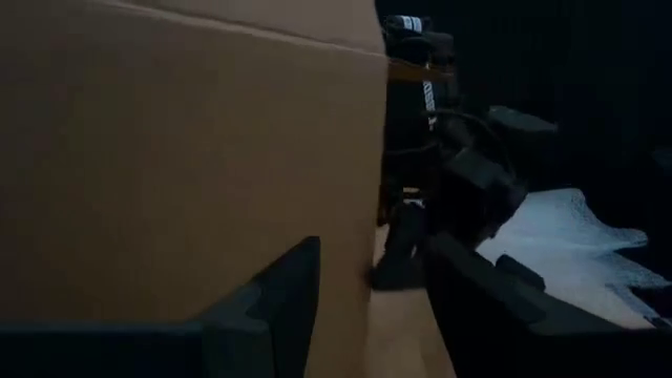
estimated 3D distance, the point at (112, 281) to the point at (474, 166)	27.9 cm
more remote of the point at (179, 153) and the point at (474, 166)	the point at (474, 166)
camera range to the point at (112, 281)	14.1 cm
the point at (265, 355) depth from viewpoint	5.4 cm
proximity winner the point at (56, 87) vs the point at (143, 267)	the point at (56, 87)
